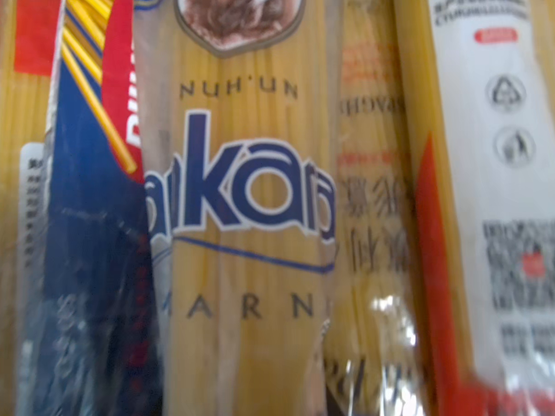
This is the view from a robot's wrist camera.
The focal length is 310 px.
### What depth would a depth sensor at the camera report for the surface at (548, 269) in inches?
3.7 inches

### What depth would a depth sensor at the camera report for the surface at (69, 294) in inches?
3.6 inches

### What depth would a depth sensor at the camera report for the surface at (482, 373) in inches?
3.7 inches

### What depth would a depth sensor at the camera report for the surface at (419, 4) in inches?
4.4 inches

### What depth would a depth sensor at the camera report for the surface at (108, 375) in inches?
3.6 inches

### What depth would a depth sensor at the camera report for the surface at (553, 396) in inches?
3.6 inches

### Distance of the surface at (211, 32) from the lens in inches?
2.9 inches

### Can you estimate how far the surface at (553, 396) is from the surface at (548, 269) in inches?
1.2 inches

